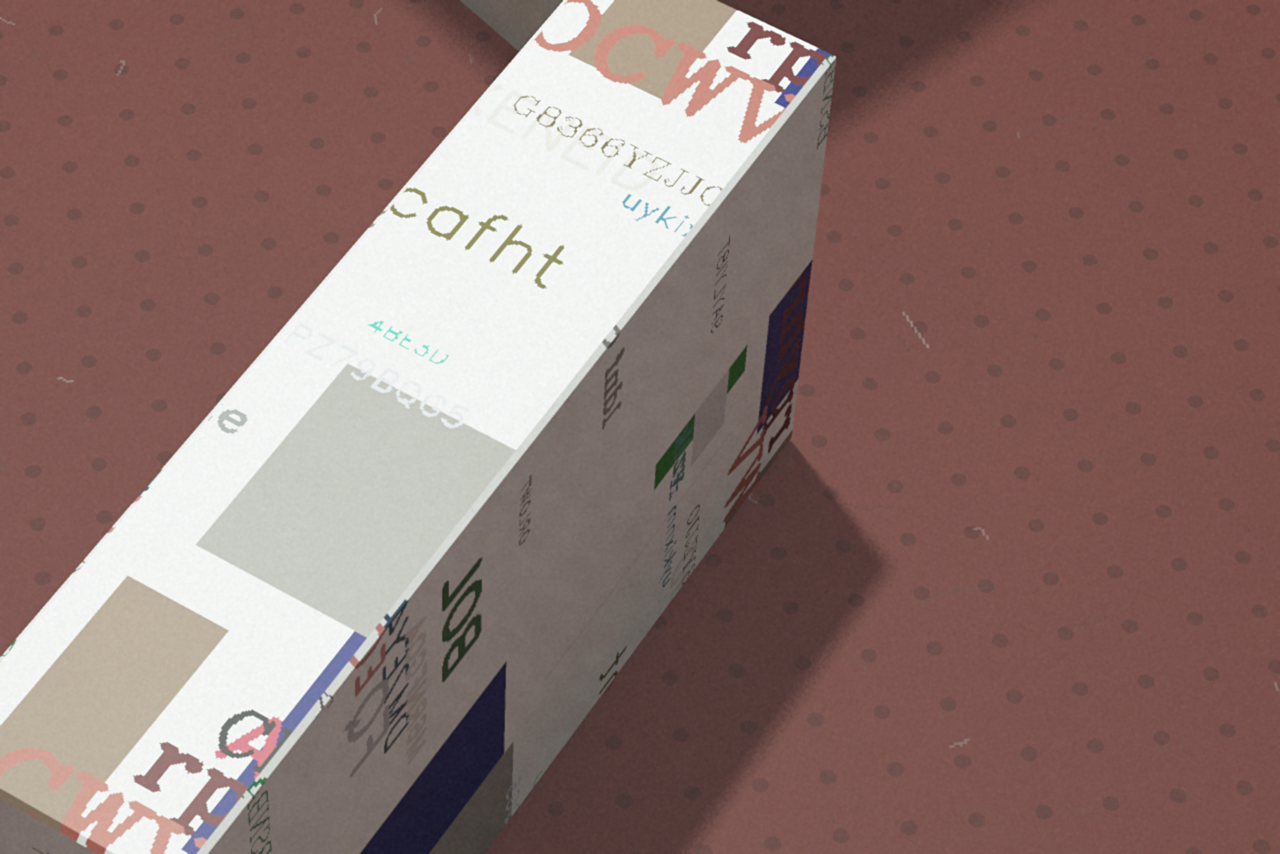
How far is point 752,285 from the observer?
576 millimetres

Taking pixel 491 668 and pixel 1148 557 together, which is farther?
pixel 1148 557

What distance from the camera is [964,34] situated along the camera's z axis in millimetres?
688

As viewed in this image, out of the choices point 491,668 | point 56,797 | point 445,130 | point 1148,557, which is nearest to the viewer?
point 56,797

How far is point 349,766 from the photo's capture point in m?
0.51

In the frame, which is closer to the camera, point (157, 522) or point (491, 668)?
point (157, 522)

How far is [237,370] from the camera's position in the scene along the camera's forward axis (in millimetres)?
638

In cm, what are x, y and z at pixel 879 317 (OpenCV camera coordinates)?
(3.9, -1.8, 65.0)

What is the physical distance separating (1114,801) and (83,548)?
0.16 meters

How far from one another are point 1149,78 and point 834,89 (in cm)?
5.4

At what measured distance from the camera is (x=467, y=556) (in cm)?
51.7

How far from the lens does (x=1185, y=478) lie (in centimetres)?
63.3

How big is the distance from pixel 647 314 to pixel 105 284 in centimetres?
14.0

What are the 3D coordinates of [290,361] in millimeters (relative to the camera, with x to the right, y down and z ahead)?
(-46, -9, 525)

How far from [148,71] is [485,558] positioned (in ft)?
0.60

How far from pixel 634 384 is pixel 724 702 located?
0.247 feet

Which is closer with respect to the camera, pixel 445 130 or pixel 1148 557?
pixel 1148 557

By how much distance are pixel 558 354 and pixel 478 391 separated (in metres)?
0.01

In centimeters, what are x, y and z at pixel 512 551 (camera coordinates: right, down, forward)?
(-1.7, 1.7, 53.3)

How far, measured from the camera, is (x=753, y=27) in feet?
1.85

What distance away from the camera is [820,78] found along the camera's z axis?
560 millimetres

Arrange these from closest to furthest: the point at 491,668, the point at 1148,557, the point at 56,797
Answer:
the point at 56,797 < the point at 491,668 < the point at 1148,557

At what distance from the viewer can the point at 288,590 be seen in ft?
1.65
